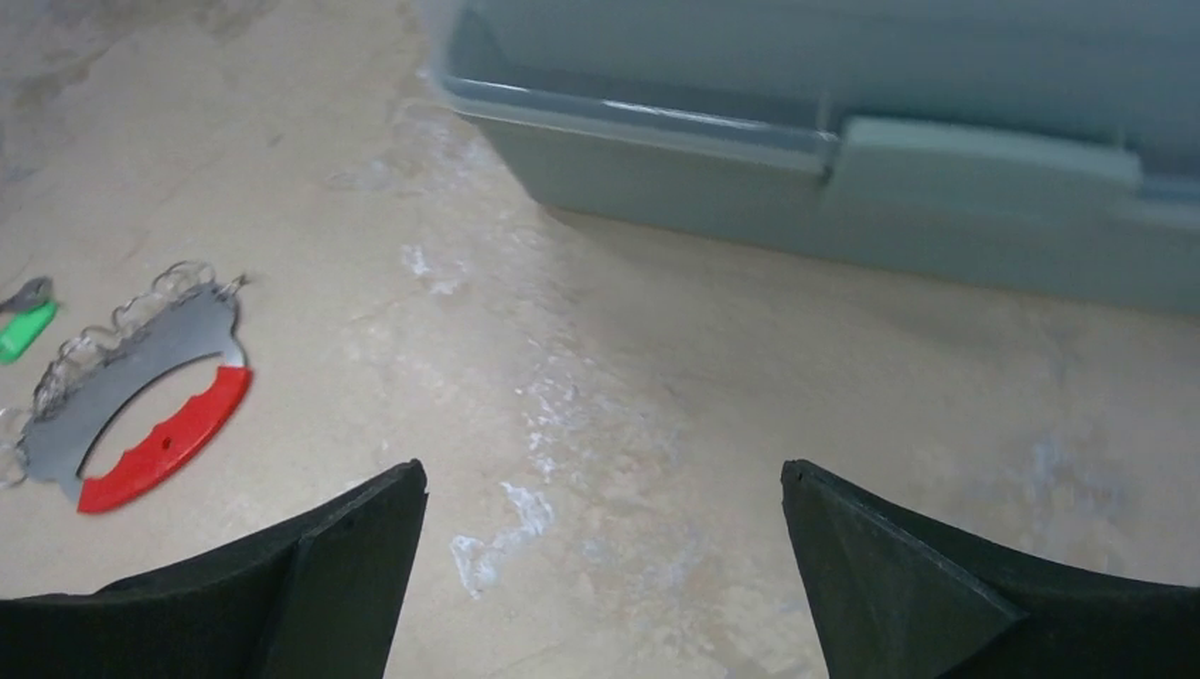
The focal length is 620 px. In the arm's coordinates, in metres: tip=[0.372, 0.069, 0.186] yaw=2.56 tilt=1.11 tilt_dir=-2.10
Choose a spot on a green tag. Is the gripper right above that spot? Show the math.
Green tag: pixel (31, 321)
Going straight down, the gripper lands at: (638, 542)
Gap right in the picture: about -0.377 m
Gap up in the picture: about 0.137 m
Picture right, in the arm's axes = (cos(yaw), sin(yaw)) = (cos(2.56), sin(2.56)) = (-0.836, 0.549)
Picture up, in the arm's axes = (-sin(yaw), cos(yaw)) = (-0.549, -0.836)
Move = gap right * picture right + gap up * picture up = -0.377 * (-0.836, 0.549) + 0.137 * (-0.549, -0.836) = (0.240, -0.322) m
Goal = tip + move = (0.372, 0.069) + (0.240, -0.322) = (0.612, -0.253) m
Distance to move = sqrt(0.240^2 + (-0.322)^2) = 0.402 m
Lined up (within 0.02 m)? 0.402 >= 0.02, so no
